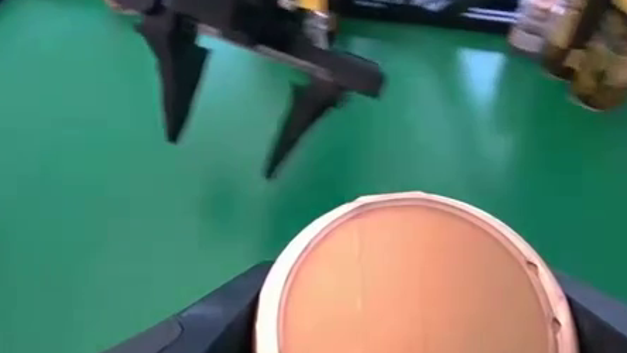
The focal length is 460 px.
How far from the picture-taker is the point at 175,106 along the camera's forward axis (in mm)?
328

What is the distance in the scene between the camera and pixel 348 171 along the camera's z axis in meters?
0.38

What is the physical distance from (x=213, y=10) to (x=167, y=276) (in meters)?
0.18

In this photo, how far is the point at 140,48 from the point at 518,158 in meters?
0.39

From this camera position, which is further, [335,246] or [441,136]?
[441,136]

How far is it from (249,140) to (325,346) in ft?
1.12

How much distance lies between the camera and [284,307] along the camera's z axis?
0.269 feet

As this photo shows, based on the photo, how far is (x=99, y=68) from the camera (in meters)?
0.47

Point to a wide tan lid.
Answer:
[413,322]

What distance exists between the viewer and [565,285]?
0.09 meters

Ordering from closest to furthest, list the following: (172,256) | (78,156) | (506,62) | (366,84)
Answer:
(366,84)
(172,256)
(78,156)
(506,62)

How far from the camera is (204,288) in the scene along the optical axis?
1.045 ft

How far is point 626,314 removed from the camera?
71 millimetres

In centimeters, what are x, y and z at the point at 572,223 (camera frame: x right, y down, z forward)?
(20.7, 3.7, 34.4)

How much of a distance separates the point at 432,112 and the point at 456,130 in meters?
0.03

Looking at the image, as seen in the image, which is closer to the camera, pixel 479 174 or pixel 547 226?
pixel 547 226

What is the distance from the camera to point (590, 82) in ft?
1.38

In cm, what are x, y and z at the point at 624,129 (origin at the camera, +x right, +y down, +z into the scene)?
(29.8, -4.6, 41.2)
